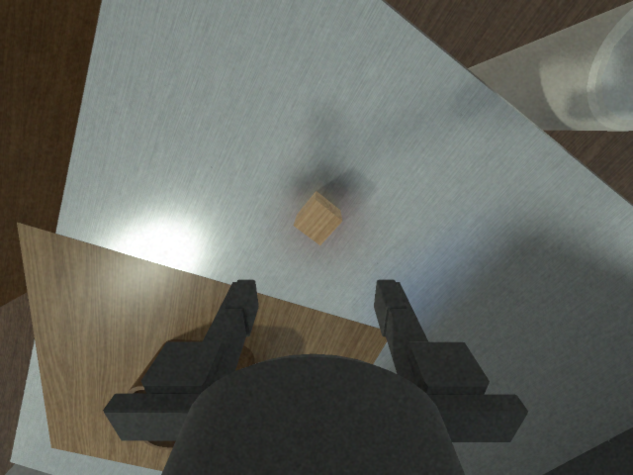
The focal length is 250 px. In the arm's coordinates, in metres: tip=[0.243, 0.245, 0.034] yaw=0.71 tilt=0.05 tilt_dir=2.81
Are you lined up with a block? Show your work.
Block: at (317, 218)
Where the gripper would land: (319, 230)
Error right in the image ≈ -0.002 m
Error up in the image ≈ 0.012 m
Image right, in the arm's axes = (cos(yaw), sin(yaw)) = (cos(0.71), sin(0.71)) = (0.758, 0.652)
Image up, in the arm's axes = (-sin(yaw), cos(yaw)) = (-0.652, 0.758)
Move = error right · image right + error up · image up = -0.002 · (0.758, 0.652) + 0.012 · (-0.652, 0.758) = (-0.009, 0.008) m
Goal = tip + move = (0.243, 0.245) + (-0.009, 0.008) = (0.234, 0.253) m
Distance to move = √((-0.009)² + 0.008²) = 0.012 m
Lined up (within 0.02 m)? 0.012 < 0.02, so yes
